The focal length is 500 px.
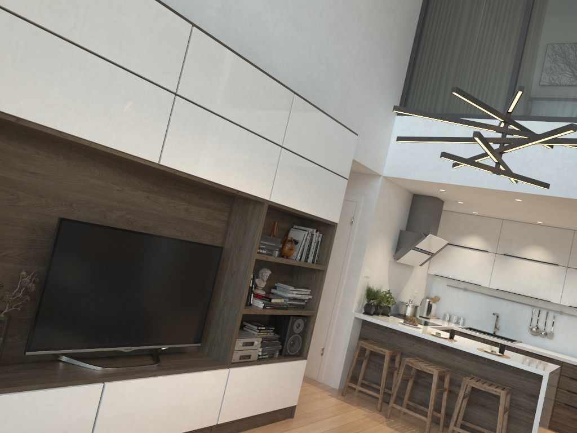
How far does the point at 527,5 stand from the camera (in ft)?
16.5

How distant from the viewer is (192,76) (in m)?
2.77

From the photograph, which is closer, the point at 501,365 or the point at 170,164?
the point at 170,164

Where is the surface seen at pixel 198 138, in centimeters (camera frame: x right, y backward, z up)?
(-52, -287, 45)

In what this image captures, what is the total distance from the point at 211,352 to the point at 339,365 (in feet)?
7.71

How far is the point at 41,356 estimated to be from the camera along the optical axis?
267 centimetres

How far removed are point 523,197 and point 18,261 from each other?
14.6 feet

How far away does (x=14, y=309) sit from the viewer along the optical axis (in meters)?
2.52

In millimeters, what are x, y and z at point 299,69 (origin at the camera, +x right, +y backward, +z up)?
(90, -4083, 1204)

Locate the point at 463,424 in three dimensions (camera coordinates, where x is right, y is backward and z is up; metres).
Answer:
(1.67, -4.77, -1.98)

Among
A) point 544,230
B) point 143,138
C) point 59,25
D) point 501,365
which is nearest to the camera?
point 59,25

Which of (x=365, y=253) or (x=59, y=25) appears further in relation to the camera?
(x=365, y=253)

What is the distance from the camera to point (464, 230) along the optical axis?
7.04 metres

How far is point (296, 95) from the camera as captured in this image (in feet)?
11.6

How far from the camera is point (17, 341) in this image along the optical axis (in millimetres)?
2553

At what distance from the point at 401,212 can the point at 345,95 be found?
201 centimetres

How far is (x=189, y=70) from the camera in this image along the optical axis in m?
2.74

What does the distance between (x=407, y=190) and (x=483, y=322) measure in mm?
2332

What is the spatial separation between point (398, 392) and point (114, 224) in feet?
12.2

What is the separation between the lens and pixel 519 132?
7.82 ft

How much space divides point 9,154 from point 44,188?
24 cm

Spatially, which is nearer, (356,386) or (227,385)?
(227,385)

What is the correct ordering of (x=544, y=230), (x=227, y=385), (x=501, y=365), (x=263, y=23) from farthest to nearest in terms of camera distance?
1. (x=544, y=230)
2. (x=501, y=365)
3. (x=263, y=23)
4. (x=227, y=385)
